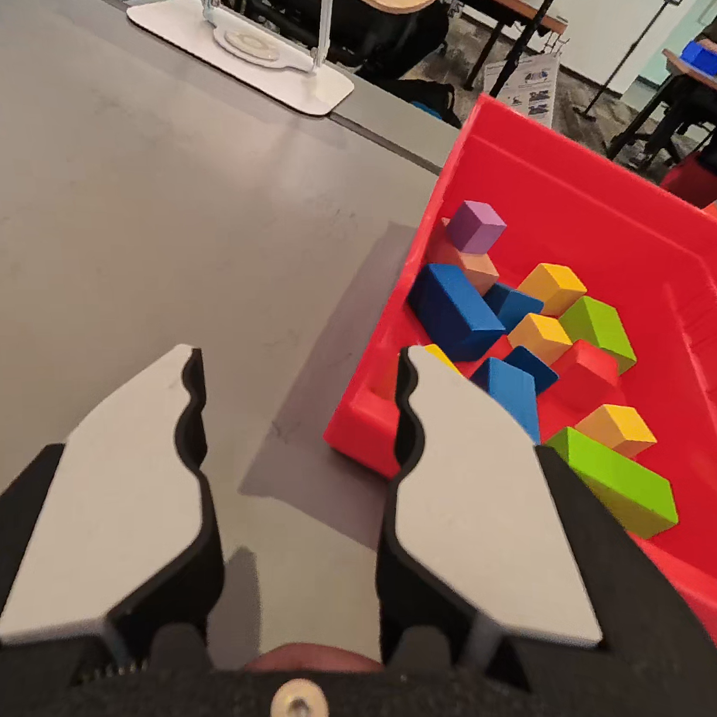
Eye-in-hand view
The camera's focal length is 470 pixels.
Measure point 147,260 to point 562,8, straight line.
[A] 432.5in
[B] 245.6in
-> B
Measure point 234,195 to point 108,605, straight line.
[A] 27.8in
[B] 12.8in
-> B
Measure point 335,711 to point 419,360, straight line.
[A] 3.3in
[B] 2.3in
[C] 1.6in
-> A
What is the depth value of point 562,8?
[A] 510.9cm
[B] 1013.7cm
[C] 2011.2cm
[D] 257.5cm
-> A
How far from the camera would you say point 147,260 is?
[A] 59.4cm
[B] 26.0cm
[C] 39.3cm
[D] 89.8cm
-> B
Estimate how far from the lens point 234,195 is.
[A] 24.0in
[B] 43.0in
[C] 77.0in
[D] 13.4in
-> D
